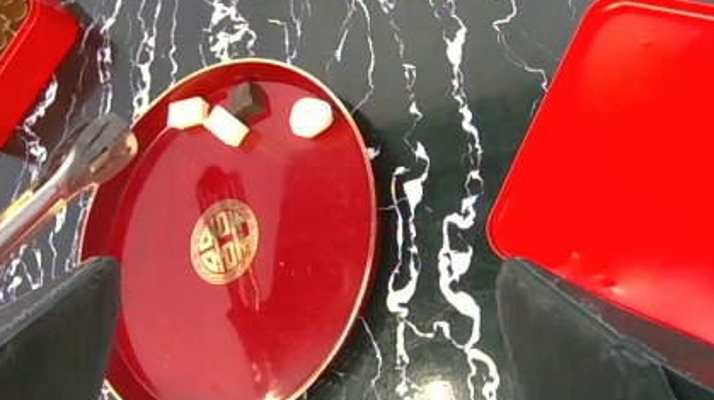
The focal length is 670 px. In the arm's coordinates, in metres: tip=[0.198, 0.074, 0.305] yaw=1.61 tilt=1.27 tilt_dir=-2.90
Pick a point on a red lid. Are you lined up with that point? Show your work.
Red lid: at (679, 181)
Going straight down, the gripper lands at: (586, 365)
Error right in the image ≈ 0.065 m
Error up in the image ≈ 0.099 m
Image right, in the arm's axes = (cos(yaw), sin(yaw)) = (cos(1.61), sin(1.61)) = (-0.039, 0.999)
Image up, in the arm's axes = (-sin(yaw), cos(yaw)) = (-0.999, -0.039)
Move = error right · image right + error up · image up = 0.065 · (-0.039, 0.999) + 0.099 · (-0.999, -0.039) = (-0.101, 0.061) m
New position = tip + move = (0.198, 0.074) + (-0.101, 0.061) = (0.097, 0.135) m
Distance to move = √((-0.101)² + 0.061²) = 0.118 m
Lined up (within 0.02 m)? 0.118 ≥ 0.02, so no
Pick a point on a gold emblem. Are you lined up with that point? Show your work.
Gold emblem: at (225, 232)
Going straight down, the gripper lands at: (586, 365)
Error right in the image ≈ -0.266 m
Error up in the image ≈ 0.119 m
Image right, in the arm's axes = (cos(yaw), sin(yaw)) = (cos(1.61), sin(1.61)) = (-0.039, 0.999)
Image up, in the arm's axes = (-sin(yaw), cos(yaw)) = (-0.999, -0.039)
Move = error right · image right + error up · image up = -0.266 · (-0.039, 0.999) + 0.119 · (-0.999, -0.039) = (-0.109, -0.270) m
New position = tip + move = (0.198, 0.074) + (-0.109, -0.270) = (0.089, -0.196) m
Distance to move = √((-0.109)² + (-0.270)²) = 0.291 m
Lined up (within 0.02 m)? 0.291 ≥ 0.02, so no
